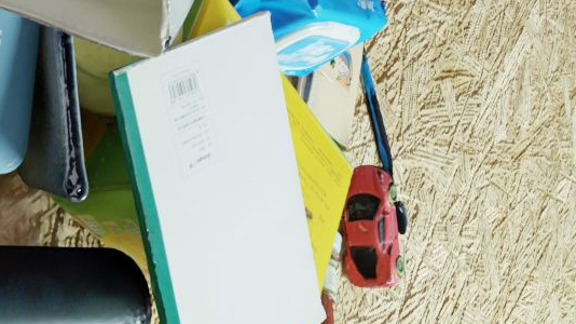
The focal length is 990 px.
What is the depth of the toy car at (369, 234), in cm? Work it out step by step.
Edge pixels: (379, 167), (366, 288)
True size across the view: about 10.4 cm
Size in pixels = sqrt((379 - 366)^2 + (288 - 167)^2) = 122 px
Depth = focal length * true size / size in pixels = 990 * 10.4 / 122 = 84.4 cm
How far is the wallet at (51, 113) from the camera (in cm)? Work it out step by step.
Edge pixels: (70, 35), (45, 192)
True size across the view: about 8.2 cm
Size in pixels = sqrt((70 - 45)^2 + (192 - 35)^2) = 159 px
Depth = focal length * true size / size in pixels = 990 * 8.2 / 159 = 51.1 cm
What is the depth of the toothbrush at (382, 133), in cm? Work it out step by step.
Edge pixels: (361, 60), (404, 234)
True size across the view: about 16.7 cm
Size in pixels = sqrt((404 - 361)^2 + (234 - 60)^2) = 179 px
Depth = focal length * true size / size in pixels = 990 * 16.7 / 179 = 92.4 cm
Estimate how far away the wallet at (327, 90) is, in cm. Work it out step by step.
Edge pixels: (348, 50), (348, 149)
True size across the view: about 8.4 cm
Size in pixels = 149 - 50 = 99 px
Depth = focal length * true size / size in pixels = 990 * 8.4 / 99 = 84.0 cm
